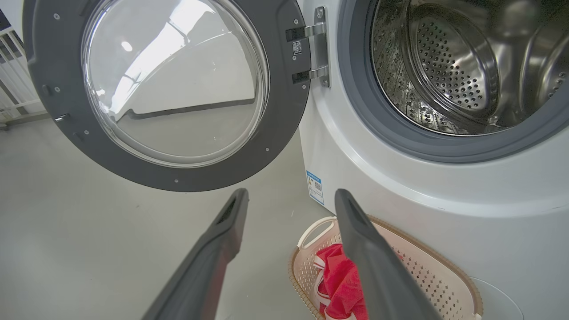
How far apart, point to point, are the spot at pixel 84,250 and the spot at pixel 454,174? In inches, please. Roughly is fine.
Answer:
About 43 inches
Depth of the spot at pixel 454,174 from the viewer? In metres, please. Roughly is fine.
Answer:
About 0.33 metres
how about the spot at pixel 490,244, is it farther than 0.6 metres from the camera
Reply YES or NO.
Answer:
NO
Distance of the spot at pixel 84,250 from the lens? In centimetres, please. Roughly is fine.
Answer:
About 75 centimetres
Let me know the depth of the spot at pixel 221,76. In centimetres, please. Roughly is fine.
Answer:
About 38 centimetres
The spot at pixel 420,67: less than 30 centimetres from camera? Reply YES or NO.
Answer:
NO
